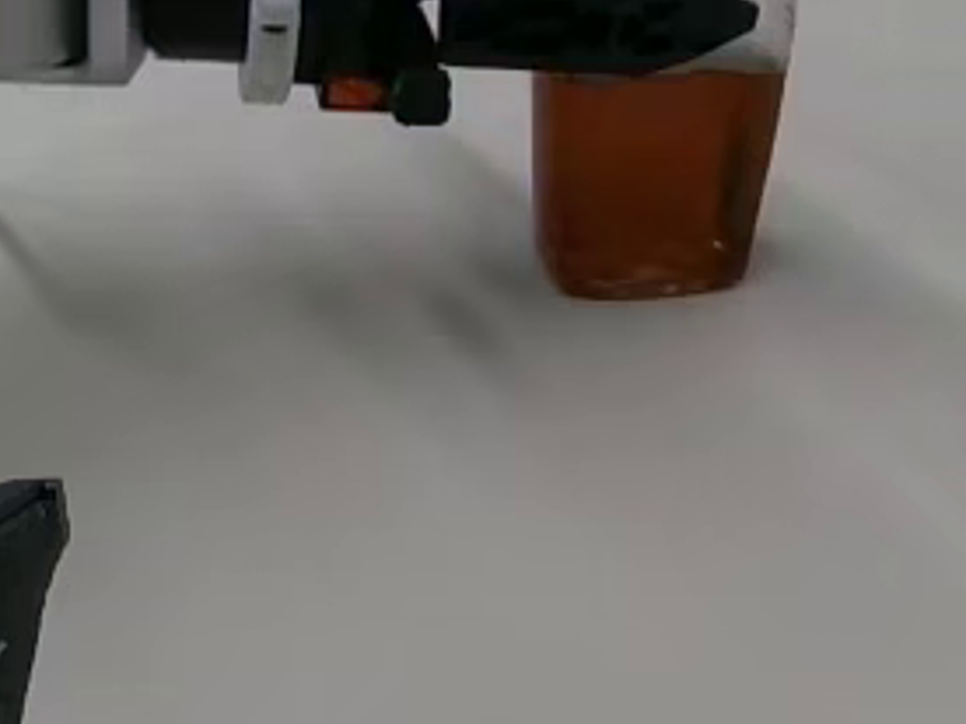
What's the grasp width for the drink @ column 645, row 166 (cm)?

roughly 5.7 cm

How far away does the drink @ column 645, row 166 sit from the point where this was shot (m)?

roughly 0.340 m

